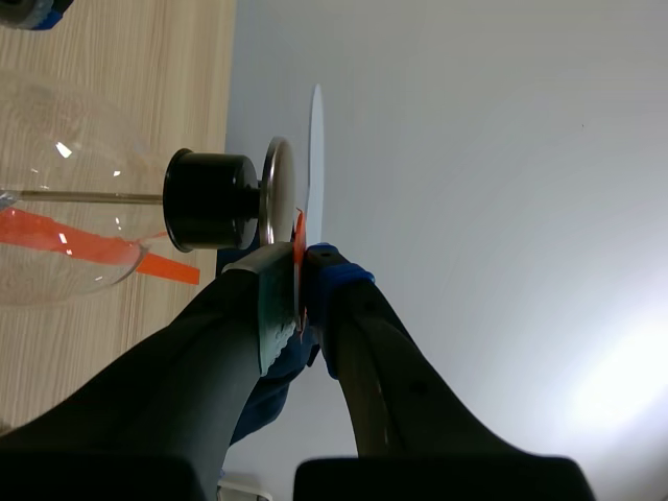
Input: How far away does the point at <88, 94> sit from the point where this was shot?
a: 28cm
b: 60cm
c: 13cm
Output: a
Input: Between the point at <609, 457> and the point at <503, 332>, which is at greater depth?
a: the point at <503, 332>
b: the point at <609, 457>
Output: b
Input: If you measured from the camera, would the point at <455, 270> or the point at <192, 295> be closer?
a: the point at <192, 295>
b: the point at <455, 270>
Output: a
